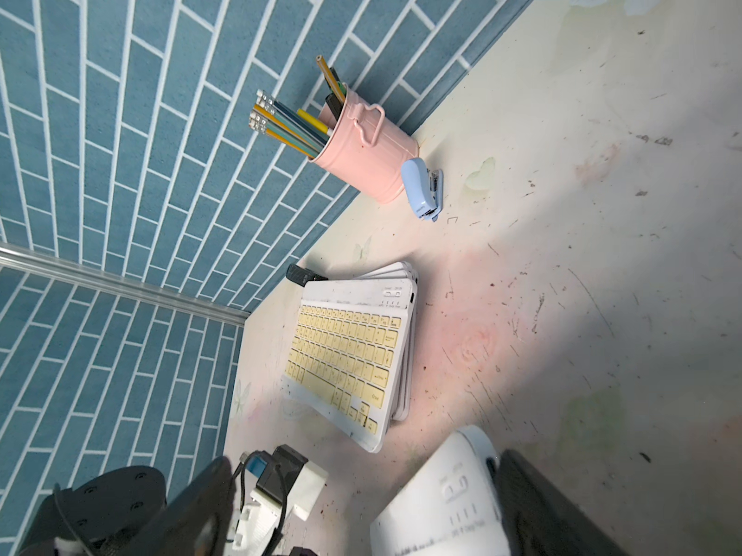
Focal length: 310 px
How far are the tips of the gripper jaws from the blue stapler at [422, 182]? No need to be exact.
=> 0.29 m
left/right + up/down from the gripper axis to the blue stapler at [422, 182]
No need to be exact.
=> 0.07 m to the right / 0.03 m up
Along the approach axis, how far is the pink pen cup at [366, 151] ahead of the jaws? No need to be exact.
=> 0.34 m
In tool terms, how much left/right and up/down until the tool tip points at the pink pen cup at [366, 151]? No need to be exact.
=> 0.01 m to the right / 0.06 m up
